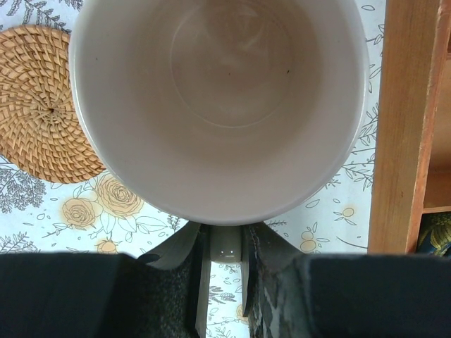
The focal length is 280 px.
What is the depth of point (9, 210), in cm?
22.5
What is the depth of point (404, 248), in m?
0.170
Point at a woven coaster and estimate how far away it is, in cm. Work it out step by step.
Position in the image: (43, 139)
Edges: (16, 27), (58, 182)
Span in the image = sqrt((58 - 16)^2 + (182 - 27)^2) = 161 px
Real span: about 10.5 cm
Depth = focal length * real span / span in the image = 280 * 10.5 / 161 = 18.3 cm
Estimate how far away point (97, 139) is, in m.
0.085
